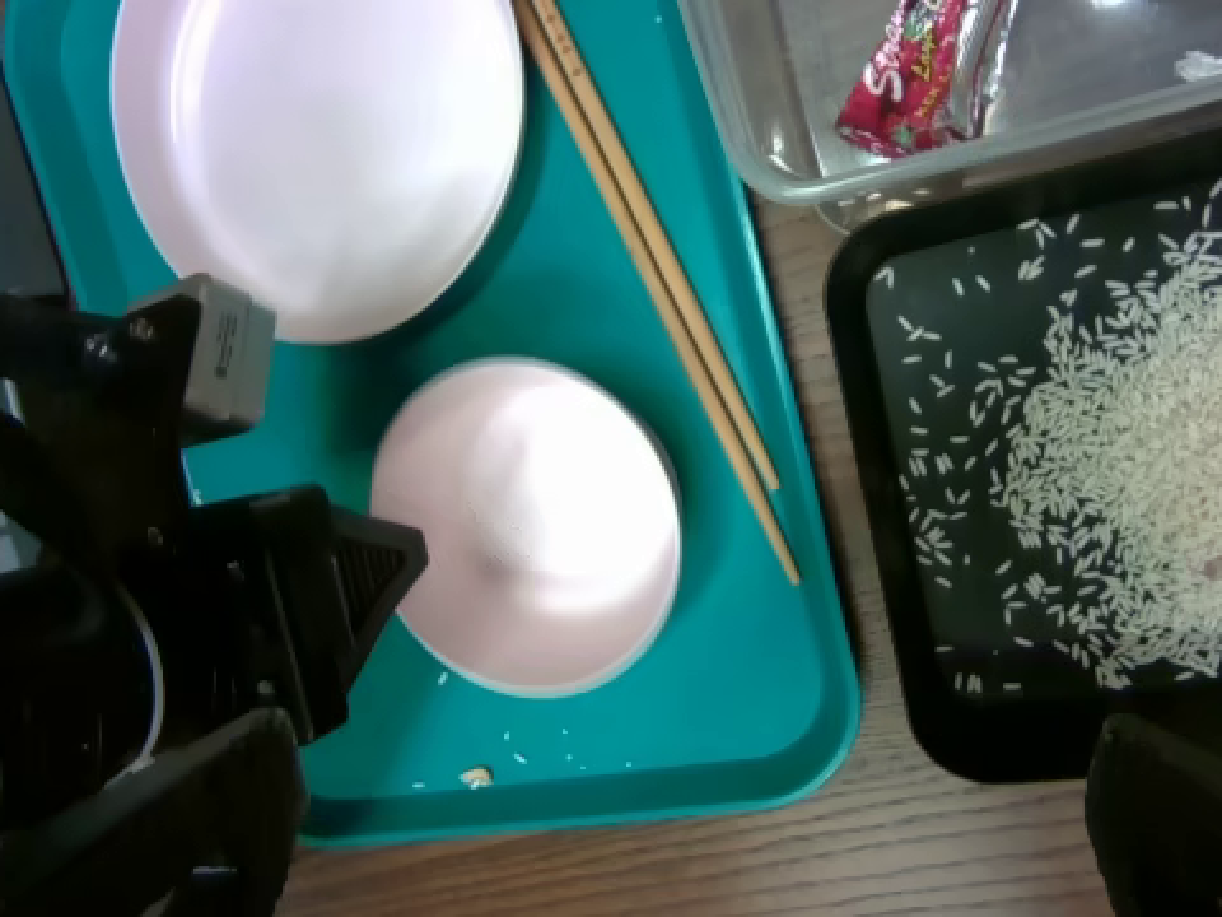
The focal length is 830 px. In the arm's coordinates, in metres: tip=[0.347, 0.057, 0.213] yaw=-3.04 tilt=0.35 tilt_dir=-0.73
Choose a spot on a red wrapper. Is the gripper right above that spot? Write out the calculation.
Red wrapper: at (915, 100)
Where the gripper would land: (835, 456)
Gap right in the image ≈ 0.022 m
Gap up in the image ≈ 0.118 m
Image right, in the arm's axes = (cos(yaw), sin(yaw)) = (cos(-3.04), sin(-3.04)) = (-0.995, -0.101)
Image up, in the arm's axes = (-sin(yaw), cos(yaw)) = (0.101, -0.995)
Move = gap right · image right + gap up · image up = 0.022 · (-0.995, -0.101) + 0.118 · (0.101, -0.995) = (-0.010, -0.120) m
Target = tip + move = (0.347, 0.057) + (-0.010, -0.120) = (0.337, -0.063) m
Distance to move = √((-0.010)² + (-0.120)²) = 0.120 m
Lined up (within 0.02 m)? 0.120 ≥ 0.02, so no
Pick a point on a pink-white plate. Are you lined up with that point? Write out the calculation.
Pink-white plate: at (520, 467)
Where the gripper would land: (835, 456)
Gap right in the image ≈ -0.124 m
Gap up in the image ≈ -0.011 m
Image right, in the arm's axes = (cos(yaw), sin(yaw)) = (cos(-3.04), sin(-3.04)) = (-0.995, -0.101)
Image up, in the arm's axes = (-sin(yaw), cos(yaw)) = (0.101, -0.995)
Move = gap right · image right + gap up · image up = -0.124 · (-0.995, -0.101) + (-0.011) · (0.101, -0.995) = (0.122, 0.023) m
Target = tip + move = (0.347, 0.057) + (0.122, 0.023) = (0.469, 0.080) m
Distance to move = √(0.122² + 0.023²) = 0.124 m
Lined up (within 0.02 m)? 0.124 ≥ 0.02, so no
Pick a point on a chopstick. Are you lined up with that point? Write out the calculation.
Chopstick: at (660, 284)
Where the gripper would land: (835, 456)
Gap right in the image ≈ -0.066 m
Gap up in the image ≈ 0.061 m
Image right, in the arm's axes = (cos(yaw), sin(yaw)) = (cos(-3.04), sin(-3.04)) = (-0.995, -0.101)
Image up, in the arm's axes = (-sin(yaw), cos(yaw)) = (0.101, -0.995)
Move = gap right · image right + gap up · image up = -0.066 · (-0.995, -0.101) + 0.061 · (0.101, -0.995) = (0.072, -0.054) m
Target = tip + move = (0.347, 0.057) + (0.072, -0.054) = (0.419, 0.003) m
Distance to move = √(0.072² + (-0.054)²) = 0.090 m
Lined up (within 0.02 m)? 0.090 ≥ 0.02, so no
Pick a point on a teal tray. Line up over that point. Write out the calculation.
Teal tray: at (716, 734)
Where the gripper would land: (835, 456)
Gap right in the image ≈ -0.042 m
Gap up in the image ≈ -0.115 m
Image right, in the arm's axes = (cos(yaw), sin(yaw)) = (cos(-3.04), sin(-3.04)) = (-0.995, -0.101)
Image up, in the arm's axes = (-sin(yaw), cos(yaw)) = (0.101, -0.995)
Move = gap right · image right + gap up · image up = -0.042 · (-0.995, -0.101) + (-0.115) · (0.101, -0.995) = (0.030, 0.119) m
Target = tip + move = (0.347, 0.057) + (0.030, 0.119) = (0.377, 0.176) m
Distance to move = √(0.030² + 0.119²) = 0.123 m
Already lined up (within 0.02 m)? 0.123 ≥ 0.02, so no
